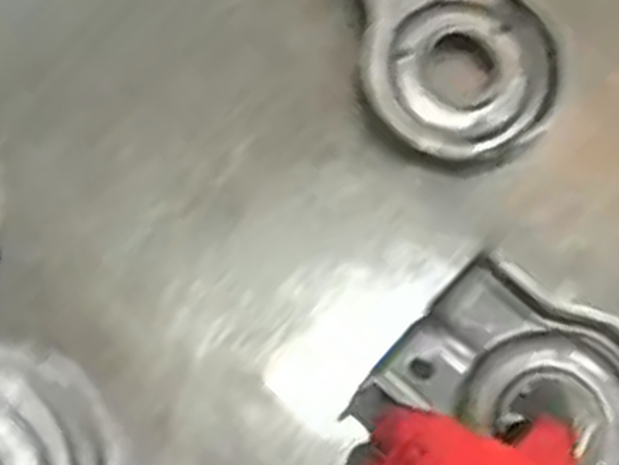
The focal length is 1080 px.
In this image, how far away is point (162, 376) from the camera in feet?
1.718

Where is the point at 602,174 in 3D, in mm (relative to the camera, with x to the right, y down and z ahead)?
(154, -31, 569)

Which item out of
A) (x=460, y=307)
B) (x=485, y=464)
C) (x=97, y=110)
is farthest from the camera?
(x=97, y=110)

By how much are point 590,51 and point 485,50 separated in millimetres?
57

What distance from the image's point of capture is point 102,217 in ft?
1.743

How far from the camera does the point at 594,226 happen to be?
1.853ft

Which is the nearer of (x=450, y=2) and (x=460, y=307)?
(x=460, y=307)

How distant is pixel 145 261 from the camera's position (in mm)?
532

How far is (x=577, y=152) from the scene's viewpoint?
0.565m

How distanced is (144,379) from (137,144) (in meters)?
0.118

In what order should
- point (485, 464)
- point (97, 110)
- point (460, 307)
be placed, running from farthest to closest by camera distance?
1. point (97, 110)
2. point (460, 307)
3. point (485, 464)

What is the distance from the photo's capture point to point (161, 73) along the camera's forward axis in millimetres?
558

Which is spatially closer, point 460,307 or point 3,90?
point 460,307

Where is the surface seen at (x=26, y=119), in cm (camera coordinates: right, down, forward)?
(-14.6, -5.8, 54.9)

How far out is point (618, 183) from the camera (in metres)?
0.570

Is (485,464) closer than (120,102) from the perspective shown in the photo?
Yes

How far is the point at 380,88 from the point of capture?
0.550 metres

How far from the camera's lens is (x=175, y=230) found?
0.541 m

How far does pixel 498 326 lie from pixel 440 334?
0.027 meters

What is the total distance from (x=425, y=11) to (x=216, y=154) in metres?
0.138

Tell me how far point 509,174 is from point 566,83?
5.7 cm

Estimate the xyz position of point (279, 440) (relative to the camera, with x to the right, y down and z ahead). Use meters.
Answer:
(-0.014, 0.098, 0.512)
